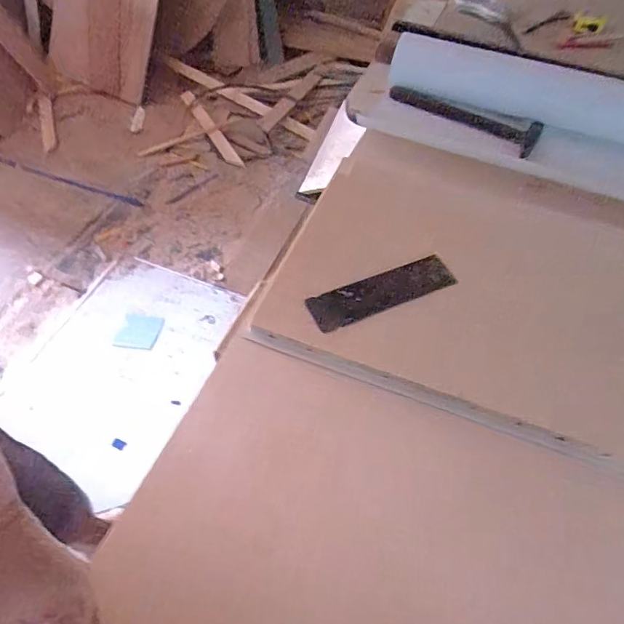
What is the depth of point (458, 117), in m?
0.810
